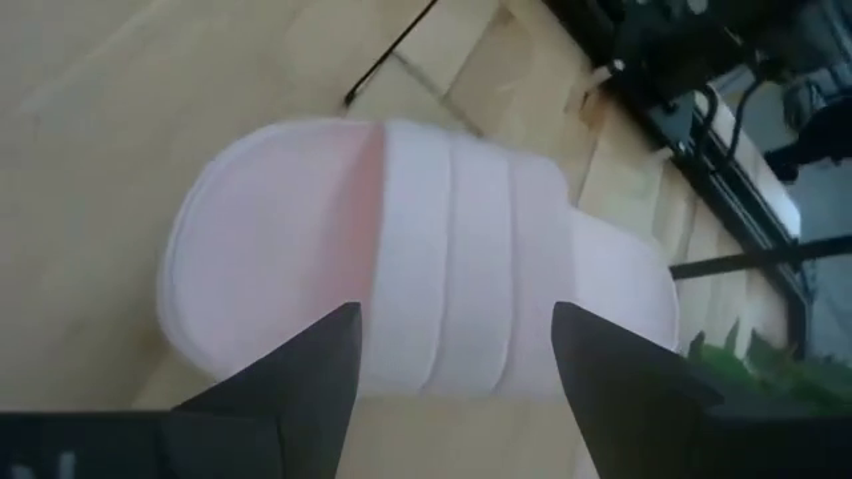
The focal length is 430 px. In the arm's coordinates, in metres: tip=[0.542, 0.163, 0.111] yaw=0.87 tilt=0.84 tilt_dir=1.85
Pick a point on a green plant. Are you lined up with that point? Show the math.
Green plant: at (812, 381)
Spot straight below the gripper: (312, 344)
Error right in the image ≈ 0.288 m
Error up in the image ≈ -0.016 m
Image right, in the arm's axes = (cos(yaw), sin(yaw)) = (cos(0.87), sin(0.87)) = (0.645, 0.764)
Image up, in the arm's axes = (-sin(yaw), cos(yaw)) = (-0.764, 0.645)
Move = error right · image right + error up · image up = 0.288 · (0.645, 0.764) + (-0.016) · (-0.764, 0.645) = (0.198, 0.210) m
Goal = tip + move = (0.542, 0.163) + (0.198, 0.210) = (0.740, 0.373) m
Length of the move = √(0.198² + 0.210²) = 0.289 m
Lined up (within 0.02 m)? 0.289 ≥ 0.02, so no
